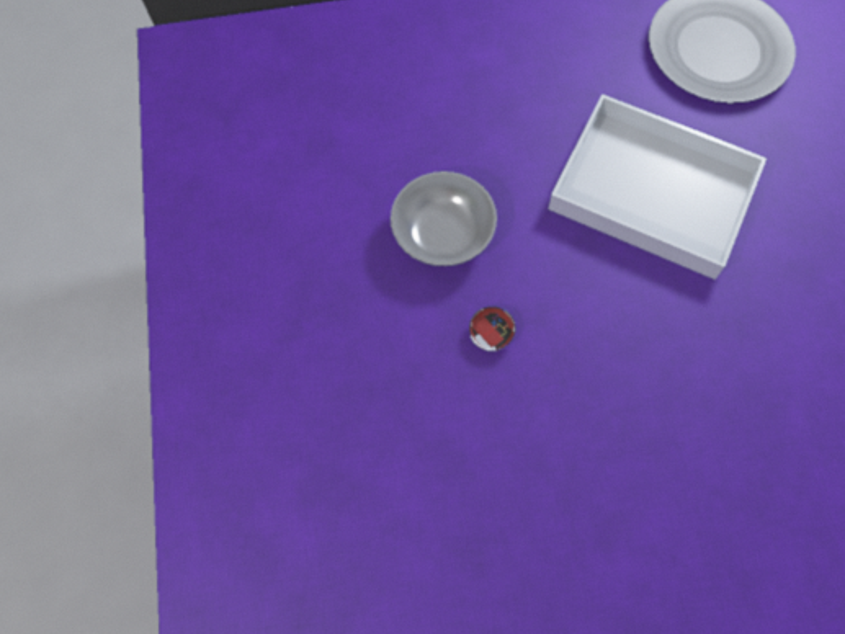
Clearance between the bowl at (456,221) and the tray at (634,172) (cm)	7.3
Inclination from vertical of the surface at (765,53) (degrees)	72
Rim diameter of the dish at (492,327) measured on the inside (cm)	5.2
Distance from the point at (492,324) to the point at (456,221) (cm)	14.4
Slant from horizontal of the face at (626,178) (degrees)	0
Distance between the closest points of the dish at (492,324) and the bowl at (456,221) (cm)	5.8
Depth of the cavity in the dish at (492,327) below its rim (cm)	1.4
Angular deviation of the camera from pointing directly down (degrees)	21
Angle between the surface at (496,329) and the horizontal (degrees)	1
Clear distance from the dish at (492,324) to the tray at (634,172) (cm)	15.6
